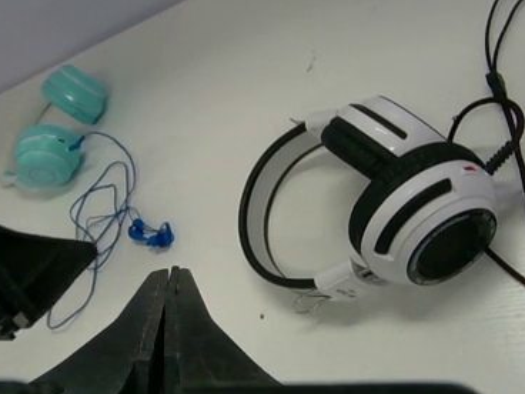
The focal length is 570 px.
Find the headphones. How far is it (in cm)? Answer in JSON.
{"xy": [424, 211], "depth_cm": 34.2}
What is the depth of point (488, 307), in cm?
38.5
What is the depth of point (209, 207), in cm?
57.6
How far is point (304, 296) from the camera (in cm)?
46.6
